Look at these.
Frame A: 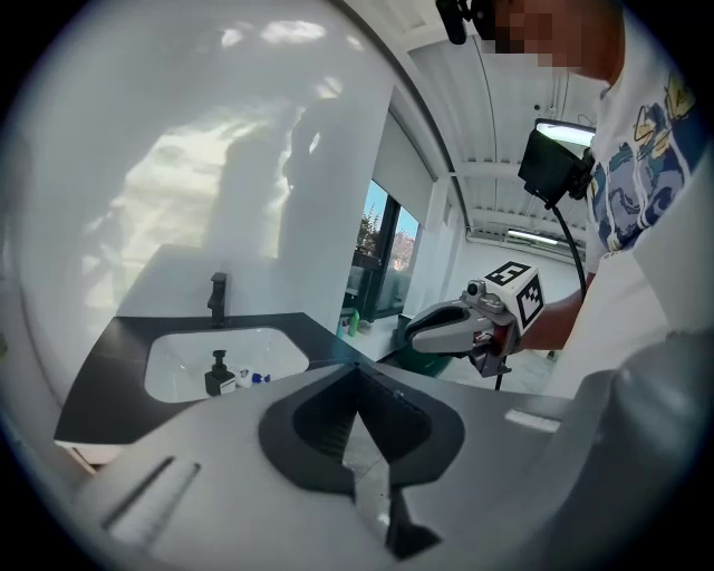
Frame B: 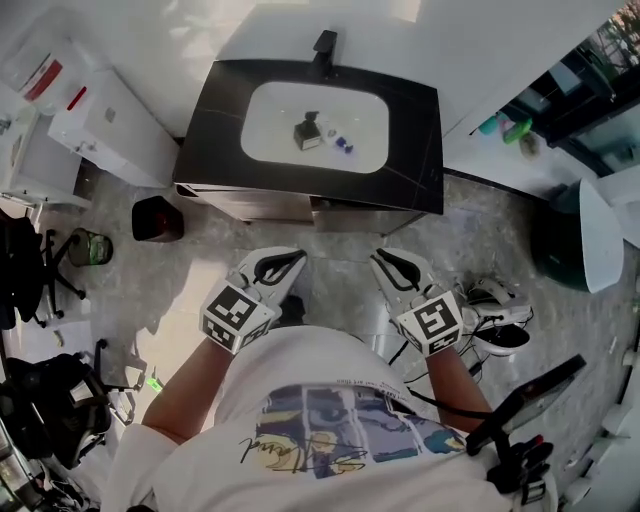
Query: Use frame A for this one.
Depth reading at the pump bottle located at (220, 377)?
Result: 36.3 cm.
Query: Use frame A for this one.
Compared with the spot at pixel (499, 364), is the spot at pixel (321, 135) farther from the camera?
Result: Yes.
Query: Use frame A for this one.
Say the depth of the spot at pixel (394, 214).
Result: 174.4 cm.
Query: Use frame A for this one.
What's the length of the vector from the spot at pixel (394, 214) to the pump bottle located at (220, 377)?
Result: 189.0 cm.
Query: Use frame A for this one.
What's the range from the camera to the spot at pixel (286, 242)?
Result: 69.8 cm.
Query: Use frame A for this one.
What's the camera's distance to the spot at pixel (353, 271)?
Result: 170.0 cm.
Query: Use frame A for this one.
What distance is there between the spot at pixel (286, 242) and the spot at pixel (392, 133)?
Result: 155.4 cm.
